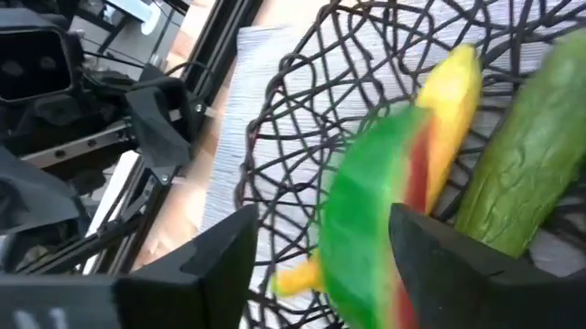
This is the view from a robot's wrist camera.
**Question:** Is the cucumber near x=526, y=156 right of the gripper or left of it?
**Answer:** right

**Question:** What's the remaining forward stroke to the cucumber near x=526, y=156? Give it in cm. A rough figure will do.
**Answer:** 4cm

